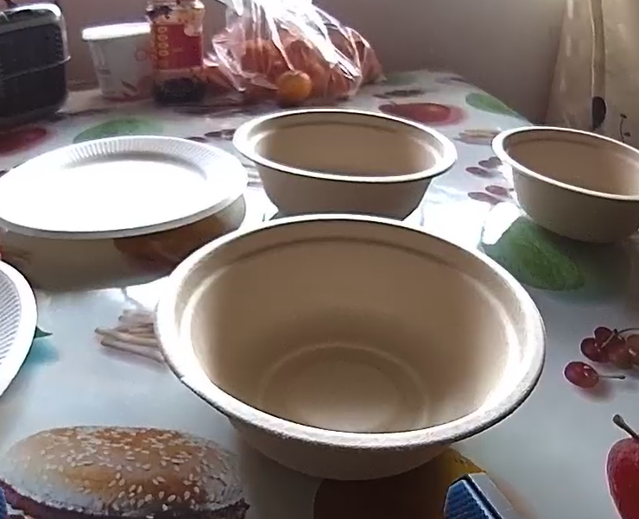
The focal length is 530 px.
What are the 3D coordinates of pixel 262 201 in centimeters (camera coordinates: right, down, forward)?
(-3.7, -3.9, 35.1)

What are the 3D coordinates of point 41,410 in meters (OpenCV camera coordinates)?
(-0.107, 0.058, 0.180)

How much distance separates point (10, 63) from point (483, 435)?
557mm

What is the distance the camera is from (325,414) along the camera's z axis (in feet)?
0.64

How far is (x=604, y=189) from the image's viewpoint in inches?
14.33

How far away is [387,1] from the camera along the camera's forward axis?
2.518 feet

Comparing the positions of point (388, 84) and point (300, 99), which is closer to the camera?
point (300, 99)

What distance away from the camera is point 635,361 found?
23.1cm

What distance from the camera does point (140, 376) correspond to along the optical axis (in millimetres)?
203

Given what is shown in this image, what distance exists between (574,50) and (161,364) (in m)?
0.82

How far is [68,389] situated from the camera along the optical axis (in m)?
0.19

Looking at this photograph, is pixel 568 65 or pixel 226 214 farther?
pixel 568 65

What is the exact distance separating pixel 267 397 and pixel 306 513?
0.05 metres

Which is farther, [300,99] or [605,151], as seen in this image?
[300,99]

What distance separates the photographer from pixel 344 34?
627 millimetres

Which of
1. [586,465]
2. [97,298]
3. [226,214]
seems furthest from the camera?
[226,214]

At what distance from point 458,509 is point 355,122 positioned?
0.30 meters

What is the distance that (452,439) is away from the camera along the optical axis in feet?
0.41

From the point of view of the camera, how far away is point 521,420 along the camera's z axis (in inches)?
7.79

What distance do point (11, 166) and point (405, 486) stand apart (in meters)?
0.41

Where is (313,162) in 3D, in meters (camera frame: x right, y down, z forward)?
(-0.003, -0.066, 0.360)

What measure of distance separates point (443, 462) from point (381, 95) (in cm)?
55.2

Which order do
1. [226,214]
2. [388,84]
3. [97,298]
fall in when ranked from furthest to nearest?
[388,84], [226,214], [97,298]
